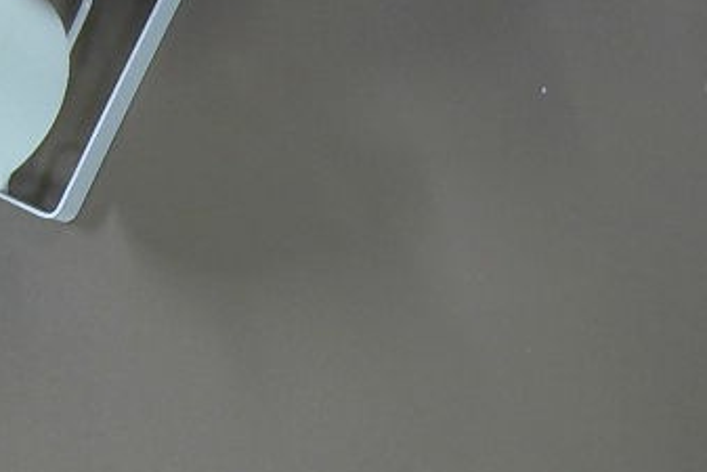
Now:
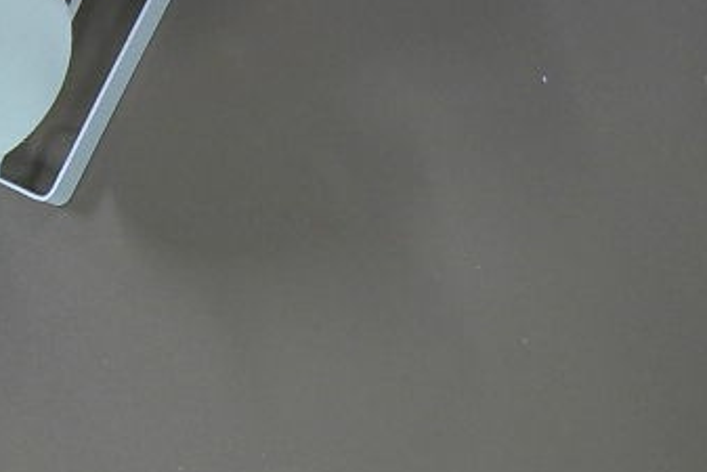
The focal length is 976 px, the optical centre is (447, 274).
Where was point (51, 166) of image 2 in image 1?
[57, 183]
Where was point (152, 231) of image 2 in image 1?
[157, 247]
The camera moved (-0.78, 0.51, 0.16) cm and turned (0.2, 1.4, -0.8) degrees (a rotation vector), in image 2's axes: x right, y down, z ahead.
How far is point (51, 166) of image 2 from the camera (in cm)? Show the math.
In image 1: (57, 183)
Lens distortion: small
Without the rotation = (57, 183) rotated by (-0.2, -1.4, 0.8) degrees = (31, 180)
Parallax in x = 31 - 51 = -20 px
Pixels from centre = 31 - 447 = -416 px
Depth = (focal length * move right - pixels from centre * move ahead) / parallax = (976 * (-0.78) - (-416) * 0.16) / (-20) = (-761.28 - (-66.56)) / (-20) = -694.72 / (-20) = 34.7 cm
